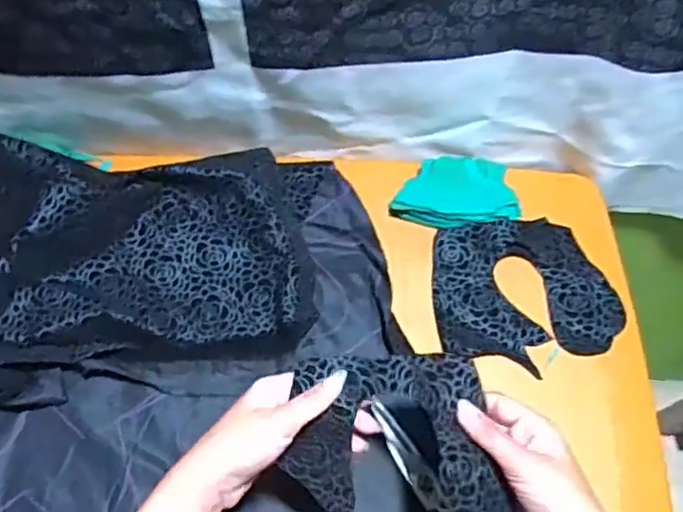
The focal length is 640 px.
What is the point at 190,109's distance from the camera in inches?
23.00

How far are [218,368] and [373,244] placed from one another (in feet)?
0.61

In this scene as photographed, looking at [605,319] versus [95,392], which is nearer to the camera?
[95,392]

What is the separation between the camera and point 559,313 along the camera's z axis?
0.61 metres

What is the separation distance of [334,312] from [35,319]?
261mm

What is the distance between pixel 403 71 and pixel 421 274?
0.18 m

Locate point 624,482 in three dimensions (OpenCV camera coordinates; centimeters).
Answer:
(23.7, 19.1, 55.1)

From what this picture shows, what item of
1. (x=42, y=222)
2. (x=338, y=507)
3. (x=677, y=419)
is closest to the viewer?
(x=338, y=507)

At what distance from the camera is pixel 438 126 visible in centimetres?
63.7

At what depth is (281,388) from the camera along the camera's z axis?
42.2cm

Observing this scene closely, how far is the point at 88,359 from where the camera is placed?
1.783 ft

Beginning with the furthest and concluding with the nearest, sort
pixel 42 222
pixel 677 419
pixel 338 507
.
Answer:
1. pixel 677 419
2. pixel 42 222
3. pixel 338 507

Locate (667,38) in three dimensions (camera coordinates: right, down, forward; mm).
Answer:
(241, -160, 509)

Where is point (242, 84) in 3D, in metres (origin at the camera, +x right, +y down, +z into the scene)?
(-0.087, -0.149, 0.569)

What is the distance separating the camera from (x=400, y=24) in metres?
0.51

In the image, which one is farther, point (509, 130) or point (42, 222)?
point (509, 130)

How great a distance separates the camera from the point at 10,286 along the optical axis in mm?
528

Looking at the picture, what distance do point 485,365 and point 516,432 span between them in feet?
0.47

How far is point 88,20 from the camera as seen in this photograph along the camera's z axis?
49.7 cm

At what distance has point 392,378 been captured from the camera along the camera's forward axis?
43.1 cm

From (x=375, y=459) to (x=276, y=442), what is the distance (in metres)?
0.16

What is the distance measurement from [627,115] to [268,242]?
1.081 ft

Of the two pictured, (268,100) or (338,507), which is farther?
(268,100)
